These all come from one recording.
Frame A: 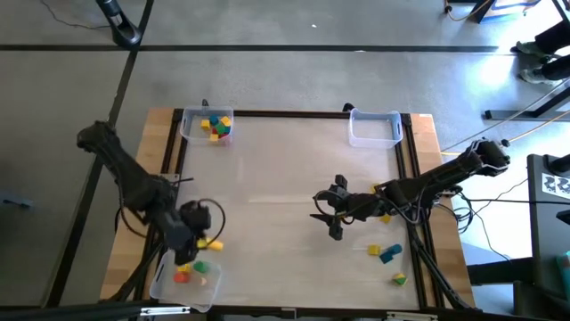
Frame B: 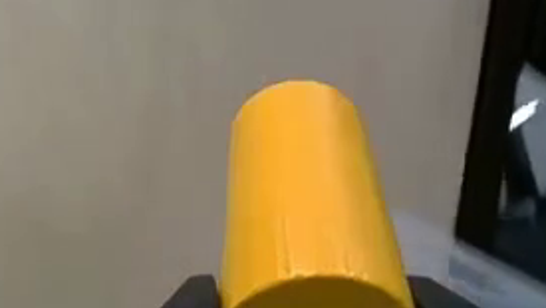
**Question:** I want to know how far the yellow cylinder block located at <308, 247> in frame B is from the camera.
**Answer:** roughly 9 cm

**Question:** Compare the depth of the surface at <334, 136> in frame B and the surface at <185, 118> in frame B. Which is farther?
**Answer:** the surface at <185, 118> in frame B

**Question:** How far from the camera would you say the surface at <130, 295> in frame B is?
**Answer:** roughly 27 cm

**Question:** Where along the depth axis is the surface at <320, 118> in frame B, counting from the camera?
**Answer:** roughly 12 cm

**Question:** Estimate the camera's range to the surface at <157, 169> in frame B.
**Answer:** roughly 28 cm

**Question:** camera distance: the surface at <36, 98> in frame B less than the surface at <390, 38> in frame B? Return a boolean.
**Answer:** true

